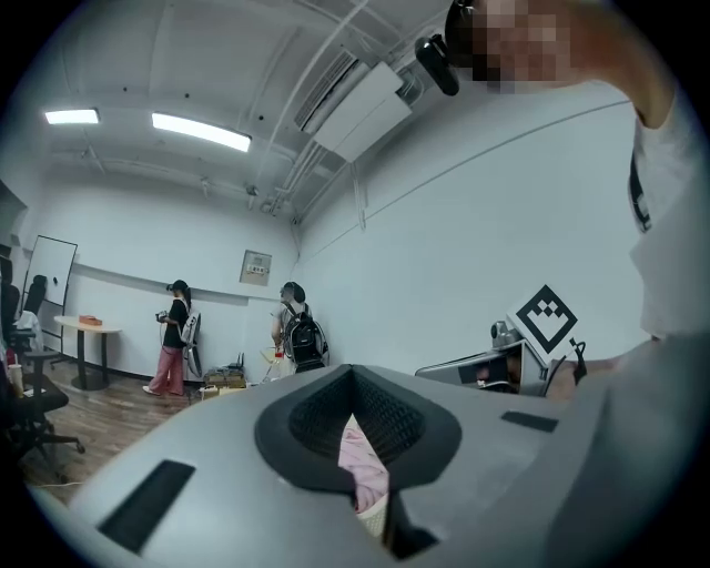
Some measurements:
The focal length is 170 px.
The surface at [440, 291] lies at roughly 1.0 m from the camera.
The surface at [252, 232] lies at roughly 2.6 m from the camera.
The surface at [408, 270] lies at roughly 1.2 m from the camera.
